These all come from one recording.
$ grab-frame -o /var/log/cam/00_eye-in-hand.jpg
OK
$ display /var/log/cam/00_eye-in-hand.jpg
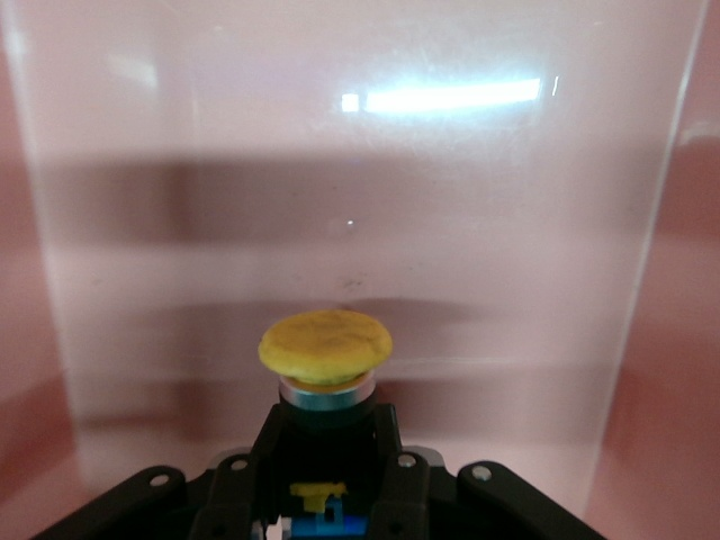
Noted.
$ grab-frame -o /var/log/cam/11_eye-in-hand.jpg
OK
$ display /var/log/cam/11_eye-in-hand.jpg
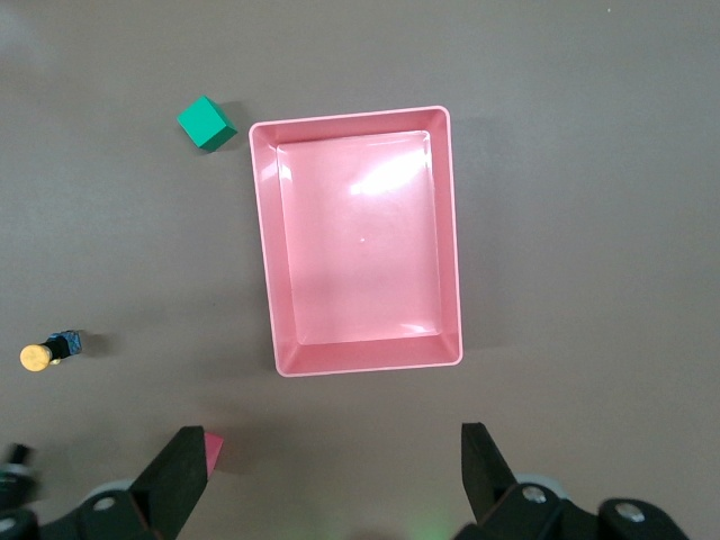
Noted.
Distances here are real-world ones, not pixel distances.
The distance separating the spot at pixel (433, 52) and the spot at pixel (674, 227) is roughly 42.2 cm.
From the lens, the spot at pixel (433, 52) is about 58.9 cm away.
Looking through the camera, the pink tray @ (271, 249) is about 57.7 cm away.
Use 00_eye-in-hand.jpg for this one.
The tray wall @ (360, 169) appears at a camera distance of 14.9 cm.
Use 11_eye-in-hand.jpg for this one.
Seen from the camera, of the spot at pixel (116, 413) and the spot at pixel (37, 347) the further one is the spot at pixel (116, 413).
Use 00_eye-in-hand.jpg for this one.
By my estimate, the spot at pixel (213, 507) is 9.4 cm from the camera.
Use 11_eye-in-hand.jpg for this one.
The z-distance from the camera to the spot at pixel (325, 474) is 69.5 cm.
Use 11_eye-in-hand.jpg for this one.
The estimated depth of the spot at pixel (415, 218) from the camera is 62.6 cm.
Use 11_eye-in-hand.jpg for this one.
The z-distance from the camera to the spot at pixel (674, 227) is 61.6 cm.
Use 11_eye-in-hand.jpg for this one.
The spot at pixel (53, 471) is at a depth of 70.9 cm.
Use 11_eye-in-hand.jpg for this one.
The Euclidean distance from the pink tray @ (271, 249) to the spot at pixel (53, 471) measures 54.5 cm.
